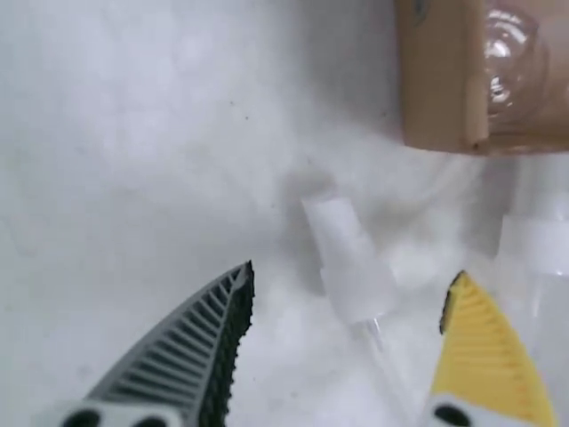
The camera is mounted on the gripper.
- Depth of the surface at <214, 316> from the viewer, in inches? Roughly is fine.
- 4 inches
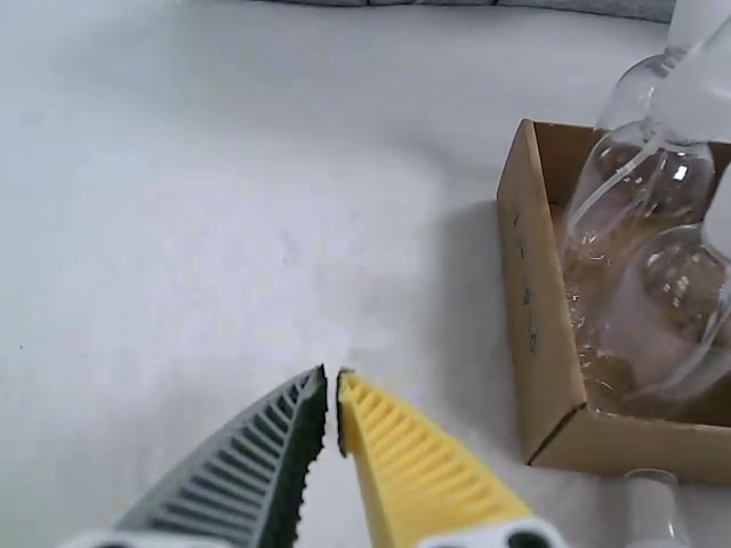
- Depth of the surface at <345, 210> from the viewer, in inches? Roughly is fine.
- 10 inches
